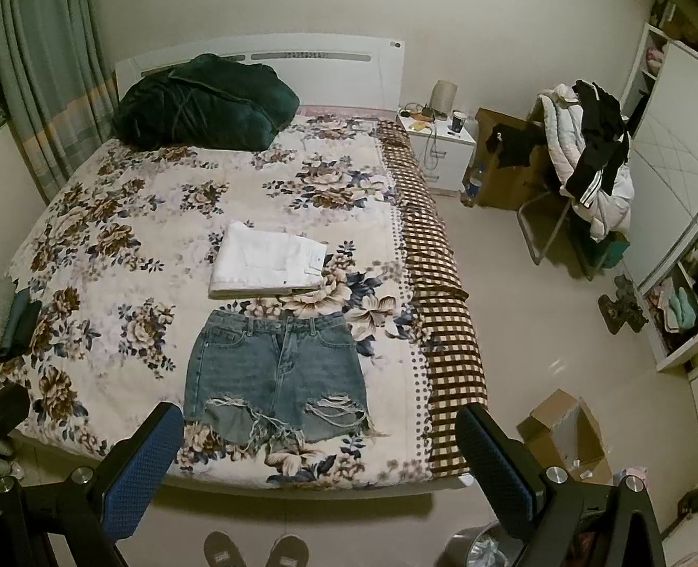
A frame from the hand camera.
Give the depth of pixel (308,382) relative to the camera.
approx. 28.9 inches
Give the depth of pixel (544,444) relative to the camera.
approx. 39.9 inches
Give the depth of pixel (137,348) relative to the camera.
approx. 28.4 inches
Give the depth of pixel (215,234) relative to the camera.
approx. 39.4 inches
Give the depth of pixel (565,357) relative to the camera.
approx. 57.9 inches
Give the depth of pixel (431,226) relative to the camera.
approx. 45.0 inches
